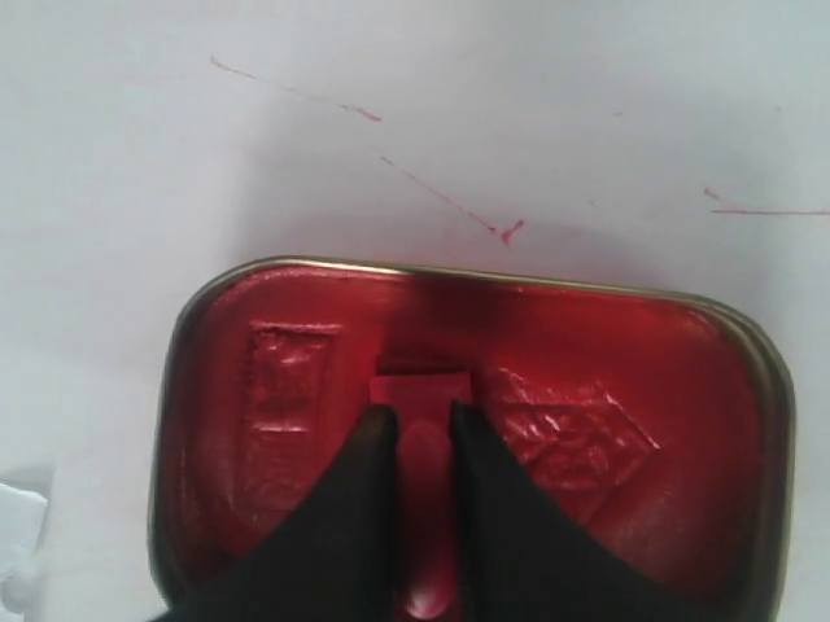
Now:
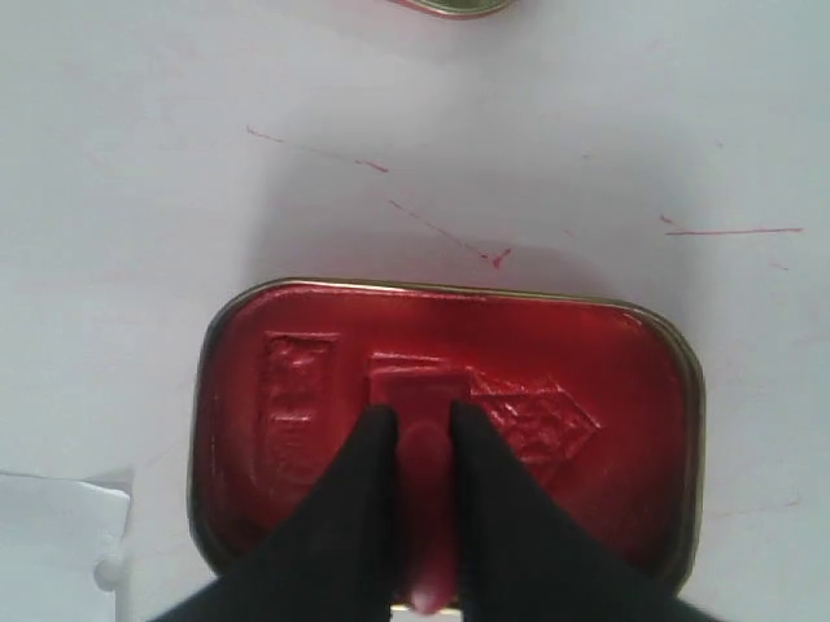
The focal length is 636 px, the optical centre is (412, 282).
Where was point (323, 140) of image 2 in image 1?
[326, 90]
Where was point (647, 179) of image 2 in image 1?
[717, 148]
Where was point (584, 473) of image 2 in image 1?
[637, 503]
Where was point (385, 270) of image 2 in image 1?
[398, 250]
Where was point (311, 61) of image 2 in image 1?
out of view
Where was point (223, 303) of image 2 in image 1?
[200, 286]
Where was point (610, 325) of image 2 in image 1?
[675, 324]
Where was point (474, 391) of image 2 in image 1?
[508, 399]
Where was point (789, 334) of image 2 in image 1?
out of view
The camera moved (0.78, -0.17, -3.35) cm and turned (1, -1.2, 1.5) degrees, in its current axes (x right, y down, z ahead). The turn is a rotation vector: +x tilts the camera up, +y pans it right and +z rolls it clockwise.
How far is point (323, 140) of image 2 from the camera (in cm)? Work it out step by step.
Match in image 1: (326, 90)
Lens distortion: small
With the camera's turn undone = (326, 90) rotated by (-1, 1.2, -1.5) degrees = (335, 105)
Parallax in y = 105 − 140 = -35 px
Pixels from centre = 105 − 282 = -177 px
Depth = (focal length × move down − pixels from centre × move ahead) / parallax = (636 × (-0.17) − (-177) × (-3.35)) / (-35) = (-108.12 − 592.95) / (-35) = -701.07 / (-35) = 20.0 cm
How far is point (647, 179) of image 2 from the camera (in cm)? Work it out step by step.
Match in image 1: (717, 148)
Lens distortion: small
With the camera's turn undone = (717, 148) rotated by (-1, 1.2, -1.5) degrees = (729, 150)
Parallax in x = 729 − 647 = 82 px
Pixels from centre = 729 − 412 = 317 px
Depth = (focal length × move right − pixels from centre × move ahead) / parallax = (636 × 0.78 − 317 × (-3.35)) / 82 = (496.08 − (-1061.95)) / 82 = 1558.03 / 82 = 19.0 cm
